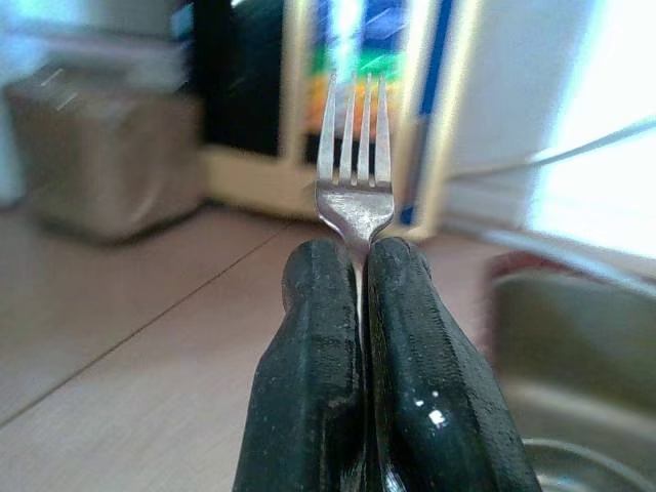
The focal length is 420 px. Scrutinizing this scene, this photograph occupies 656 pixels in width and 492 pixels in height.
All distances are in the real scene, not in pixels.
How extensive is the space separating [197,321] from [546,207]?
388 mm

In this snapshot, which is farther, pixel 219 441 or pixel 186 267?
pixel 186 267

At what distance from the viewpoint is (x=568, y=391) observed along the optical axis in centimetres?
42.3

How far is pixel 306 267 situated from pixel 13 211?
0.38 metres

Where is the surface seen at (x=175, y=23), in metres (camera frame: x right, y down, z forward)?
(-0.127, -0.180, 0.333)

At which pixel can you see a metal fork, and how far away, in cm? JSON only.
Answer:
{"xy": [355, 206], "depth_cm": 12.1}

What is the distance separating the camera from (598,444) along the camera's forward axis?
0.40 m

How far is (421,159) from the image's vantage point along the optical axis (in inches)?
12.60

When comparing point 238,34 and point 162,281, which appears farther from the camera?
point 238,34

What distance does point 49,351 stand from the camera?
215 millimetres

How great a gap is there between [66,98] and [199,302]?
0.526 ft

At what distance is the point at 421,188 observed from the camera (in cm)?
33.0

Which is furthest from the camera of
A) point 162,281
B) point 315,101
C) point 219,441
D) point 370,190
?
point 315,101

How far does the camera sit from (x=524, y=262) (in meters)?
0.40

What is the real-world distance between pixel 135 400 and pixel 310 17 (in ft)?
0.90

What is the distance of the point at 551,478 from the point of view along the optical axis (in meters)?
0.35

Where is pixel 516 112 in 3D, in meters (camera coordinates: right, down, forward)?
(0.193, -0.139, 0.432)

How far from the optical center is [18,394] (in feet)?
0.62
